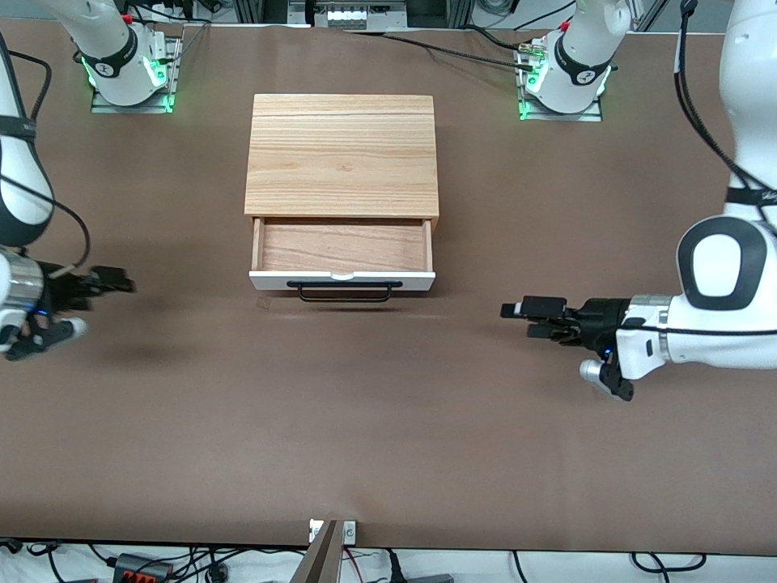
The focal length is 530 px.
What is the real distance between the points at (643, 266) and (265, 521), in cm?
94.0
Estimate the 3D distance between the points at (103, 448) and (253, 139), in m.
0.66
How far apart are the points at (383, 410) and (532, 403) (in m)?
0.29
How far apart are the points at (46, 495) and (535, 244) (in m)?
1.10
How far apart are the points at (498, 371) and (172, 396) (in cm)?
65.3
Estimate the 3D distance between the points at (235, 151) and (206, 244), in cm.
24.1
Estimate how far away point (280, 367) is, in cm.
106.8
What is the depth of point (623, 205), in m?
1.18
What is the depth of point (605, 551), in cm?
96.0
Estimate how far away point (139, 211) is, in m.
1.19
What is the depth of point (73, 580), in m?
0.95
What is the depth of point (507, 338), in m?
1.08
